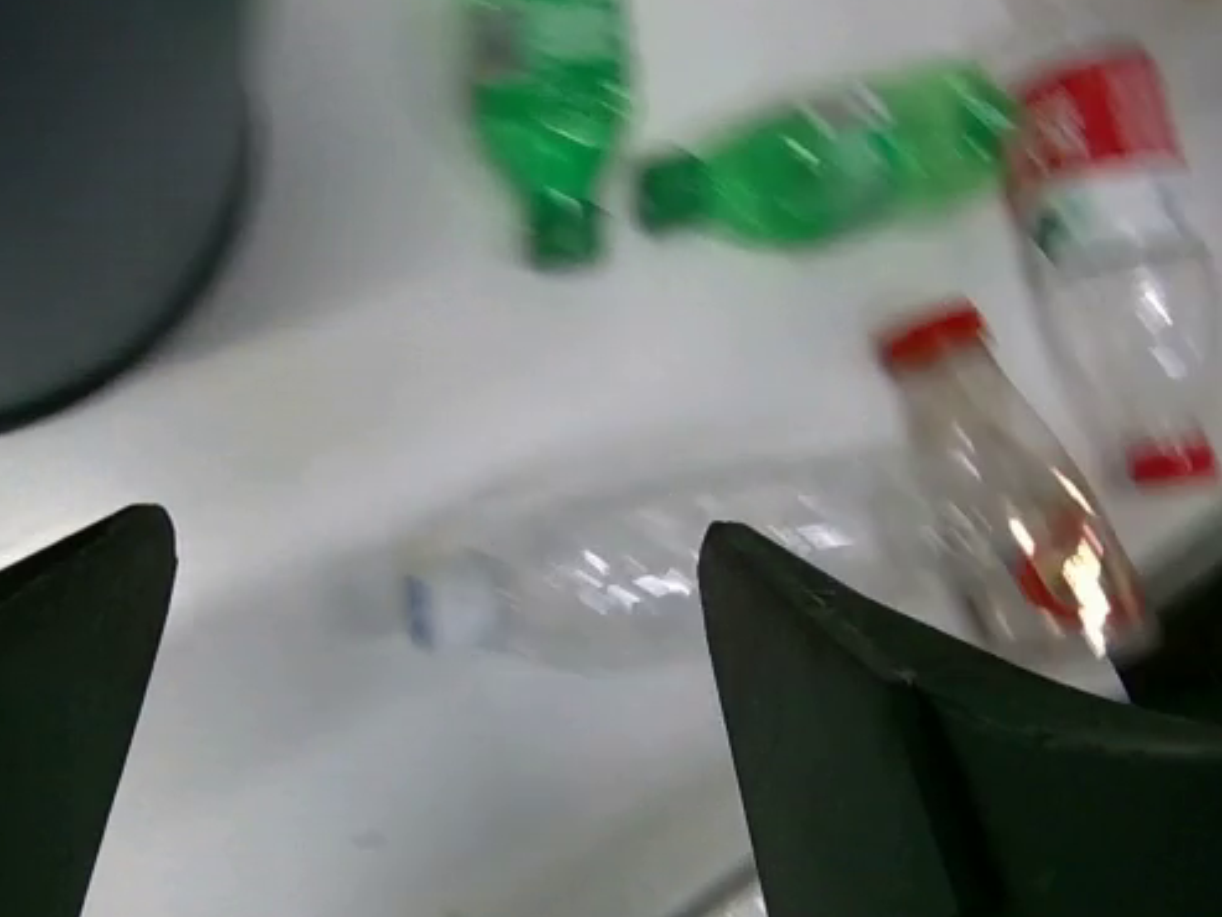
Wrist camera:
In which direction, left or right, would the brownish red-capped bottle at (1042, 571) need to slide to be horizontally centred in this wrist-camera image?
left
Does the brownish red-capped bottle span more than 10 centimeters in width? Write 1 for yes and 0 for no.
0
